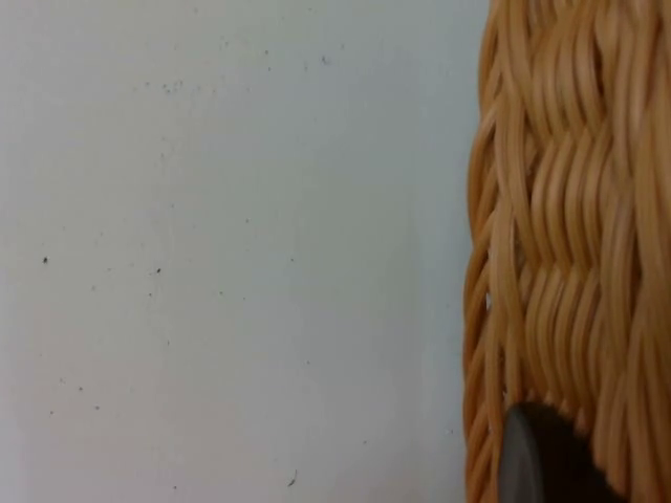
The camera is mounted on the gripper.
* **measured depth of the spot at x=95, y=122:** 7 inches
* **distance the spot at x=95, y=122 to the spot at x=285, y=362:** 4 inches
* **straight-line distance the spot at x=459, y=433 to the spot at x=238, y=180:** 5 inches
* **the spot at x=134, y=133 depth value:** 8 inches
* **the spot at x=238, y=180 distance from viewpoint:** 8 inches
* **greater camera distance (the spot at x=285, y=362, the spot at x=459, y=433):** the spot at x=459, y=433
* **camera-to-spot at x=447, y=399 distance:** 10 inches
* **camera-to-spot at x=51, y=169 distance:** 7 inches
